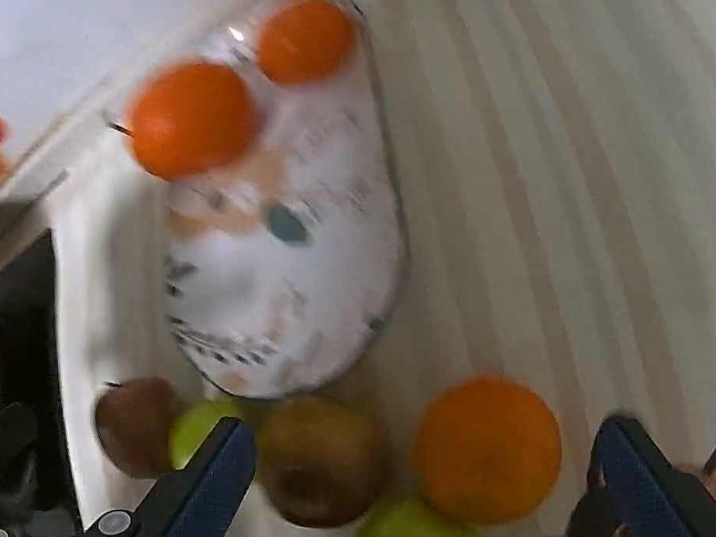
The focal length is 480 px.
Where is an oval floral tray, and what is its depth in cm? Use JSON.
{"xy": [285, 243], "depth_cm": 26.8}
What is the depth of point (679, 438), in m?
0.198
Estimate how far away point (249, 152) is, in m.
0.284
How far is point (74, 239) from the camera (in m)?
0.351
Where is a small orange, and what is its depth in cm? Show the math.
Pixel: (488, 438)
Edge pixels: (414, 450), (560, 450)
Size in pixels = 560 - 414 = 146 px
Real size ≈ 6.2 cm
Depth = focal length · real size / size in pixels = 480 · 6.2 / 146 = 20.4 cm
